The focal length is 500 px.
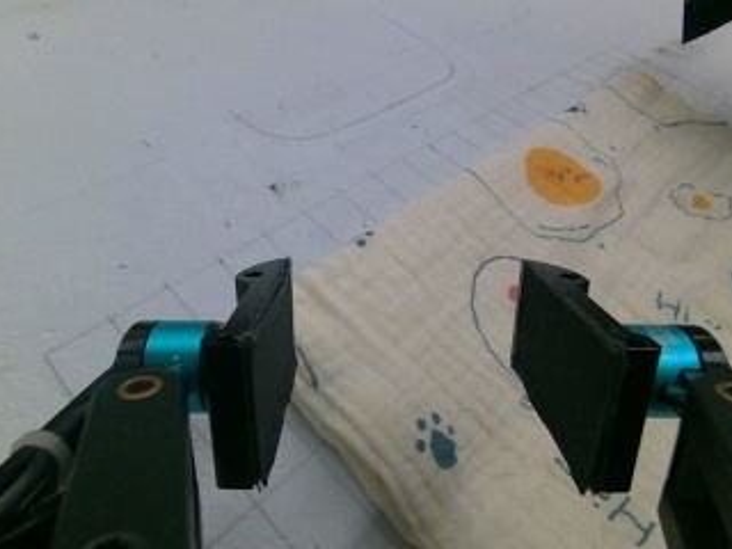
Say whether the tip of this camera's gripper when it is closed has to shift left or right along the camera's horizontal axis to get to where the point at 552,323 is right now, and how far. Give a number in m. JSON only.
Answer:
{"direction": "right", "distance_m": 0.025}

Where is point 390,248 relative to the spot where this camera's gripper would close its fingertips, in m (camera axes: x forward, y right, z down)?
(0.071, 0.001, -0.016)

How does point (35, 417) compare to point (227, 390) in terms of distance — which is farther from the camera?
point (35, 417)

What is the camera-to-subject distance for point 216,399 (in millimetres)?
72

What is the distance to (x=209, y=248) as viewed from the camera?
174 millimetres

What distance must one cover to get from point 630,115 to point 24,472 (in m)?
0.31

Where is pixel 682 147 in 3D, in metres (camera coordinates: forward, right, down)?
(0.270, 0.172, -0.069)

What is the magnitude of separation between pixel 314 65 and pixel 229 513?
0.753ft

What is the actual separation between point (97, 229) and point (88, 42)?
5.30 inches

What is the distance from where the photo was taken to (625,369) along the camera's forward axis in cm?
7.1

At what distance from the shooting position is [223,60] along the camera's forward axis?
10.04 inches

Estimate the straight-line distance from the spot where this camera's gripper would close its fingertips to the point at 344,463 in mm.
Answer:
51

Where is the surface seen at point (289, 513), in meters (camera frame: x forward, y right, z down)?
(0.122, -0.019, 0.059)

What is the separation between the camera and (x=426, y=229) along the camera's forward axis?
193 mm

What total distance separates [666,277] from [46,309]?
0.23m

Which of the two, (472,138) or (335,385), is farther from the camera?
(472,138)

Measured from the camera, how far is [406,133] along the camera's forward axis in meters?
0.25

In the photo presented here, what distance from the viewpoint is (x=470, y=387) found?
15.6cm

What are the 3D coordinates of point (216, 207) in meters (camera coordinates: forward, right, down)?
(0.187, -0.057, -0.026)

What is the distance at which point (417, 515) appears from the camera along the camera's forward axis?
128 millimetres

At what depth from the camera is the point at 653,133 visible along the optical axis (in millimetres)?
271

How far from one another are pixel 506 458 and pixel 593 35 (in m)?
0.35

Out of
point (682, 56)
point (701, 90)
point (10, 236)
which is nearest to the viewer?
point (10, 236)

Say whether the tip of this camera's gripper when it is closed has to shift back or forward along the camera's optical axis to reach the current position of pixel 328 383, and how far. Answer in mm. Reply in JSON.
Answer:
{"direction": "forward", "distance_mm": 34}

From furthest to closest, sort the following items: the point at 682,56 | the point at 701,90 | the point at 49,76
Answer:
the point at 682,56
the point at 701,90
the point at 49,76

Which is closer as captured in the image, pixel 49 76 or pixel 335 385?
pixel 335 385

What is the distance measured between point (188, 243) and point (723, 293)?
0.708 feet
